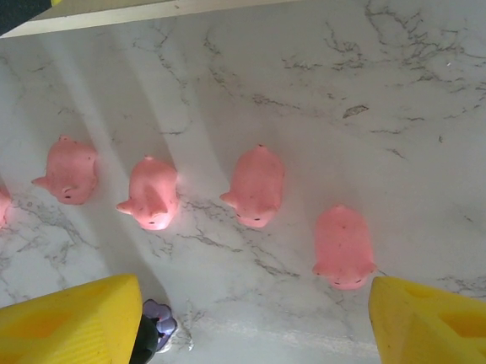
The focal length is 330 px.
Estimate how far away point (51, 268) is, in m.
0.26
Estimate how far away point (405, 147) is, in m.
0.19
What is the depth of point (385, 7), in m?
0.19
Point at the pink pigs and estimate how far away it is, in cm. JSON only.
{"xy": [258, 185], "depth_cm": 18.6}
